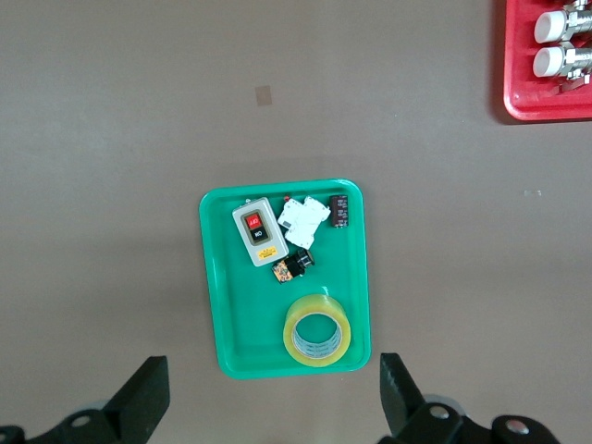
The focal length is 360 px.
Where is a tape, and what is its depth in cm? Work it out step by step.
Pixel: (327, 351)
Endpoints: (316, 294), (316, 366)
Size in pixels = 366 - 294 = 72 px
True size ≈ 12.0 cm
Depth = focal length · true size / size in pixels = 360 · 12.0 / 72 = 60.0 cm
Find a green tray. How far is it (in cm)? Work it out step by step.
Pixel: (252, 302)
Endpoints: (279, 183), (294, 374)
Size in pixels = √((294 - 279)² + (374 - 183)²) = 192 px
True size ≈ 33.4 cm
Depth = focal length · true size / size in pixels = 360 · 33.4 / 192 = 62.6 cm
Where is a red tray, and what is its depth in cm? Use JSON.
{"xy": [531, 97], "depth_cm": 57.6}
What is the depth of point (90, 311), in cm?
63.5
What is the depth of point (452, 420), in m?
0.100
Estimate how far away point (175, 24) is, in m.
0.560
